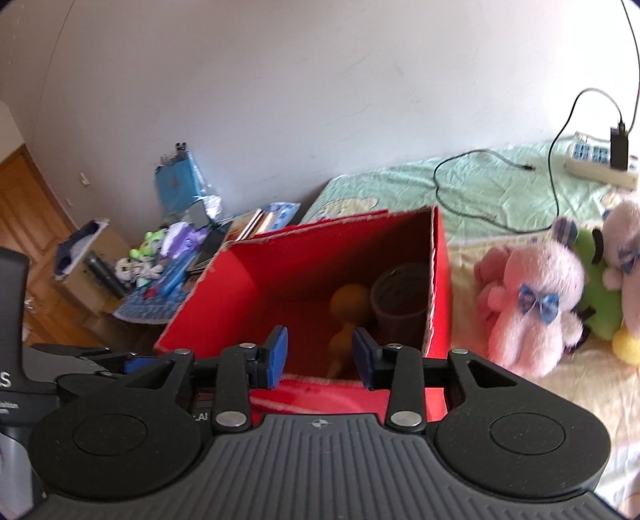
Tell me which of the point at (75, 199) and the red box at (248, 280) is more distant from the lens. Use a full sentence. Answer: Of the point at (75, 199) and the red box at (248, 280), the one with the larger depth is the point at (75, 199).
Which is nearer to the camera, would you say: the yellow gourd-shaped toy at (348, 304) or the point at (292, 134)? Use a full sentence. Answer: Of the point at (292, 134) and the yellow gourd-shaped toy at (348, 304), the one nearer the lens is the yellow gourd-shaped toy at (348, 304).
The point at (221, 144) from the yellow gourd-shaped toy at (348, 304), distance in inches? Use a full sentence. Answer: Measured point to point, the point at (221, 144) and the yellow gourd-shaped toy at (348, 304) are 28.3 in apart.
